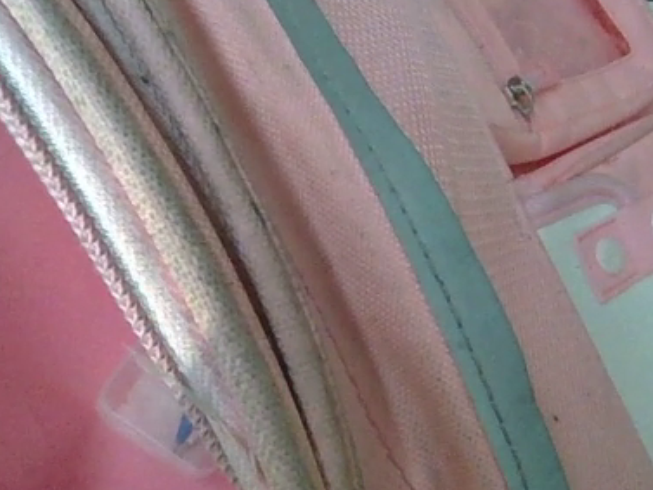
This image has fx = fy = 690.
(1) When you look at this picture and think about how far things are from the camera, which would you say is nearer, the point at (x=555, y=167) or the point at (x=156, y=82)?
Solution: the point at (x=156, y=82)
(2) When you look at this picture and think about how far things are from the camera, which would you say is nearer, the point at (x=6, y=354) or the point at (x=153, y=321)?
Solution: the point at (x=153, y=321)
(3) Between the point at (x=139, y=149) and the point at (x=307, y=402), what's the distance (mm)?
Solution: 33 millimetres
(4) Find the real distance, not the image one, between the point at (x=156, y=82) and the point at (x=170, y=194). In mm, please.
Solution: 16 millimetres
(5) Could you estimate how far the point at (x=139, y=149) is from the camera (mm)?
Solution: 70 millimetres
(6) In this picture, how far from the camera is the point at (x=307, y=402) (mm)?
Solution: 75 millimetres
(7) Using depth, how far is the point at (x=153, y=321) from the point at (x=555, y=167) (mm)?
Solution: 214 millimetres
